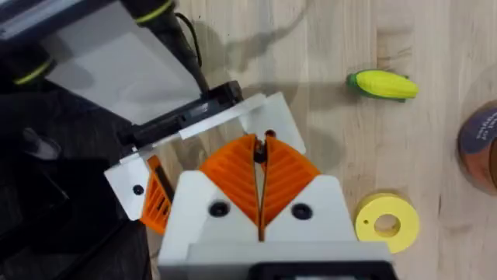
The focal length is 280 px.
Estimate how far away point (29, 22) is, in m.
0.111
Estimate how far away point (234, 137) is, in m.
0.424
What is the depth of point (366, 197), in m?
0.421
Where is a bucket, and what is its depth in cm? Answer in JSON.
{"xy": [481, 144], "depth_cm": 34.1}
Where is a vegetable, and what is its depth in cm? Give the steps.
Position in the image: (382, 84)
Edges: (347, 78), (418, 90)
Span in pixels = √((418 - 347)² + (90 - 78)²) = 72 px
Real span ≈ 9.1 cm
Distance = focal length × real span / span in pixels = 280 × 9.1 / 72 = 35.4 cm
